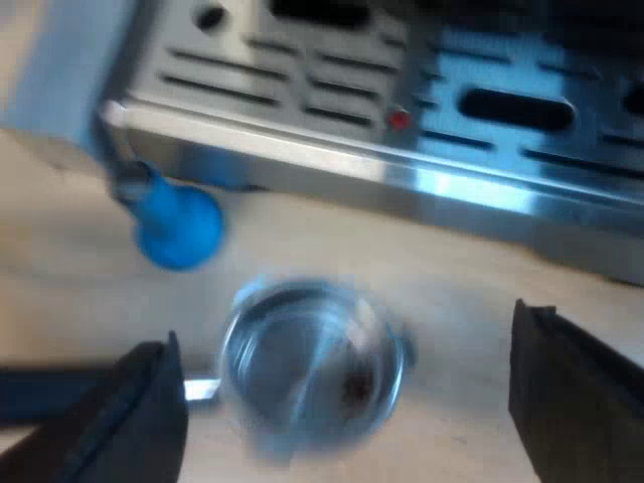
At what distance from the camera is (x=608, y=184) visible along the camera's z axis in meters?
0.283

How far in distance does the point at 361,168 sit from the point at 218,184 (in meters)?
0.096

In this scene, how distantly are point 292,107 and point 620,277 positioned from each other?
184 mm

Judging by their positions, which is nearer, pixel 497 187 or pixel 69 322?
pixel 497 187

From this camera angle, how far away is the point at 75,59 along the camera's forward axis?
1.148 ft

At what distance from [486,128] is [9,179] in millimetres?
293

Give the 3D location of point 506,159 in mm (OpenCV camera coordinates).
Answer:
(84, -44, 294)

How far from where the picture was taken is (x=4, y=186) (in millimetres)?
390

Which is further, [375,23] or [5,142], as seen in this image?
[5,142]

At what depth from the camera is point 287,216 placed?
0.362m

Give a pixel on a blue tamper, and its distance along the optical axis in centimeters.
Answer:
(175,225), 32.2 centimeters

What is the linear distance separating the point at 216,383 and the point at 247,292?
0.053 metres

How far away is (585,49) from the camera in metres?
0.307

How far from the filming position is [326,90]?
12.53 inches

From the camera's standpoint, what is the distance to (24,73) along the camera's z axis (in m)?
0.346

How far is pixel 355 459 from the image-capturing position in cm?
31.3

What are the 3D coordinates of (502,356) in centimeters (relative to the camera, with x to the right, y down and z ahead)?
(8.9, 5.4, 32.2)
